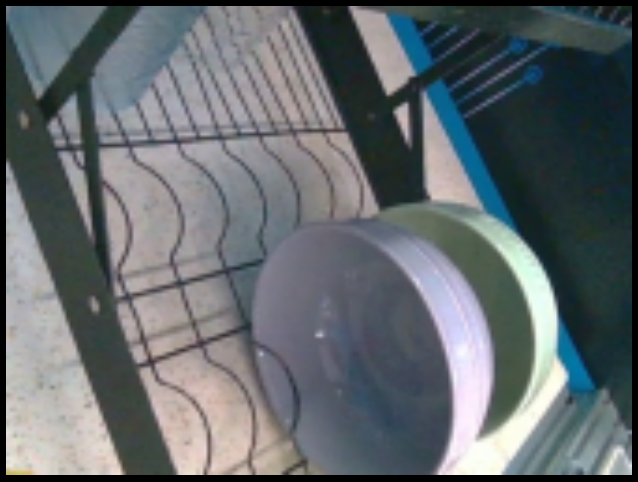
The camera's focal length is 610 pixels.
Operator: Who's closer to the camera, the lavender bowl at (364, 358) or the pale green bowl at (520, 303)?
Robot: the pale green bowl
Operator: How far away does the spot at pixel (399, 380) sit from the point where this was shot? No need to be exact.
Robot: 360 mm
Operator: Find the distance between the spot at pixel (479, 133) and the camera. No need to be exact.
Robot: 726 mm
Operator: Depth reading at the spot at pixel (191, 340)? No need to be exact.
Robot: 373 mm
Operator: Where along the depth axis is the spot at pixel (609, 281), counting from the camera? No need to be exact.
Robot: 672 mm
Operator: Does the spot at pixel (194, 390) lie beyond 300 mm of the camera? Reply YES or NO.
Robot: YES
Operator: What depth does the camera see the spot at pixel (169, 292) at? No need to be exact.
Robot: 376 mm
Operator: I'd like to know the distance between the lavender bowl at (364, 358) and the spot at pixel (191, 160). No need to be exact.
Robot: 180 mm
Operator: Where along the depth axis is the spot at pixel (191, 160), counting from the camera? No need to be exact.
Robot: 426 mm
